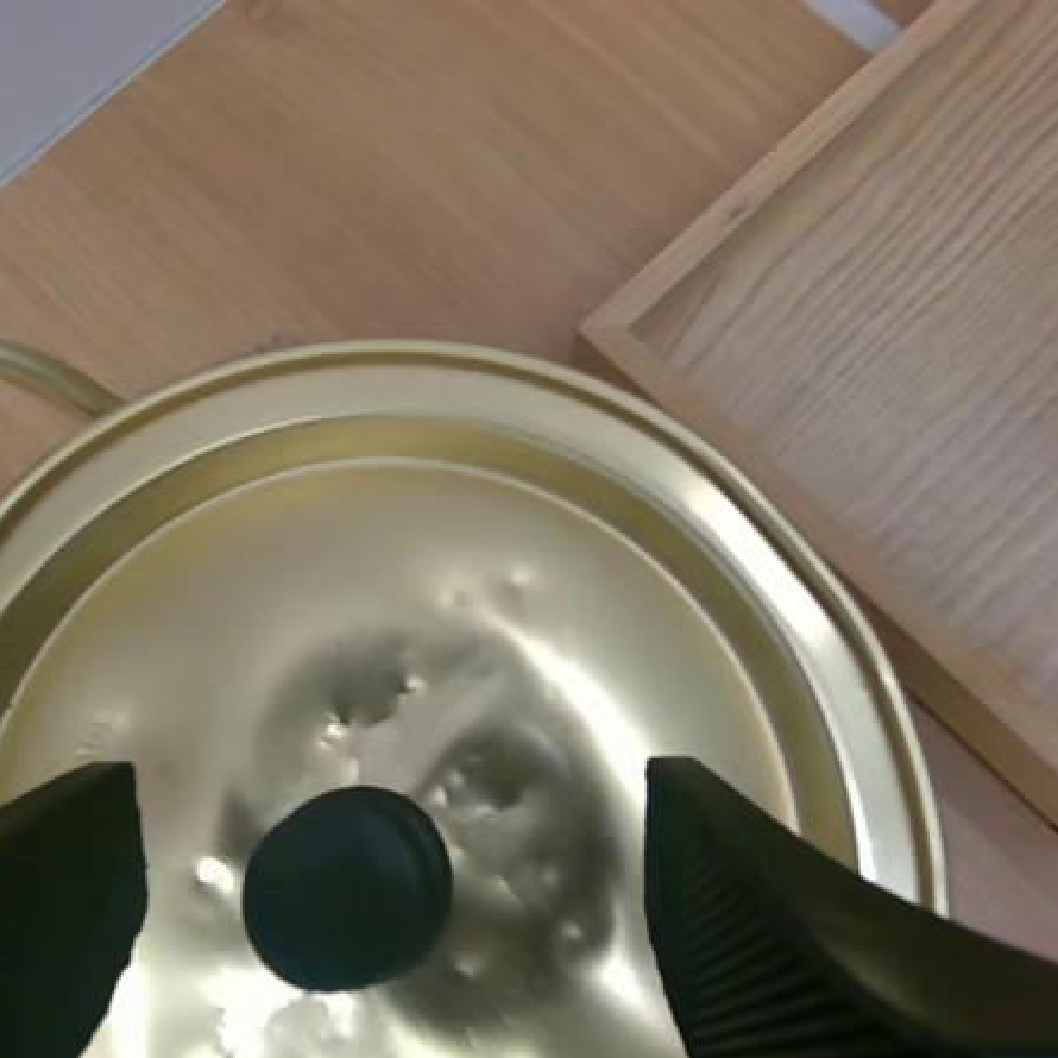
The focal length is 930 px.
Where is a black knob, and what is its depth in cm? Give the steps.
Pixel: (348, 888)
Opposite edges: (323, 795), (370, 984)
Span in pixels = √((370 − 323)² + (984 − 795)²) = 195 px
True span ≈ 2.4 cm
Depth = focal length × true span / span in pixels = 930 × 2.4 / 195 = 11.4 cm
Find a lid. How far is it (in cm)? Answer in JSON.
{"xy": [498, 597], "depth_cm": 15.1}
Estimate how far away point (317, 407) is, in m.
0.154
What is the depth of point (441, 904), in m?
0.127
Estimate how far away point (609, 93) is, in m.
0.249
